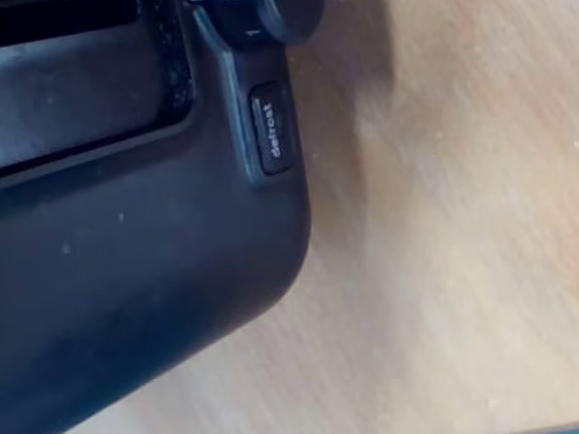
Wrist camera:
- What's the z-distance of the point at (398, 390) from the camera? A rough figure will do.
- Roughly 36 centimetres.
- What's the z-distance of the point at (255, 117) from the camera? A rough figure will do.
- Roughly 29 centimetres.
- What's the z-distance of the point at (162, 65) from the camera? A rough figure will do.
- Roughly 27 centimetres.
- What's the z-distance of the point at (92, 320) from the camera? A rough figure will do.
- Roughly 25 centimetres.
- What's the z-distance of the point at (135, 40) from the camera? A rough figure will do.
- Roughly 26 centimetres.
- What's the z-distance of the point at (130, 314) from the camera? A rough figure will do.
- Roughly 26 centimetres.
